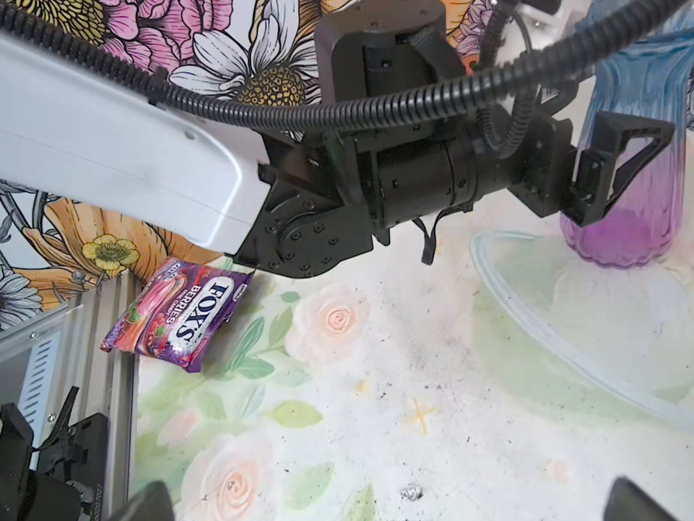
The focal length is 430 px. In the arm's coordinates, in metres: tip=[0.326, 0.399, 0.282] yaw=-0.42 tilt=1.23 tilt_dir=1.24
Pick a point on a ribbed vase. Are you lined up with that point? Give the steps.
Ribbed vase: at (652, 83)
Going straight down, the gripper lands: below the picture
Gap right in the picture ≈ 0.176 m
Gap up in the picture ≈ 0.264 m
Picture right, in the arm's axes = (cos(yaw), sin(yaw)) = (cos(-0.42), sin(-0.42)) = (0.913, -0.408)
Picture up, in the arm's axes = (-sin(yaw), cos(yaw)) = (0.408, 0.913)
Move = gap right × picture right + gap up × picture up = 0.176 × (0.913, -0.408) + 0.264 × (0.408, 0.913) = (0.268, 0.169) m
Goal = tip + move = (0.326, 0.399) + (0.268, 0.169) = (0.594, 0.568) m
Length of the move = √(0.268² + 0.169²) = 0.317 m
Lined up (within 0.02 m)? 0.317 ≥ 0.02, so no
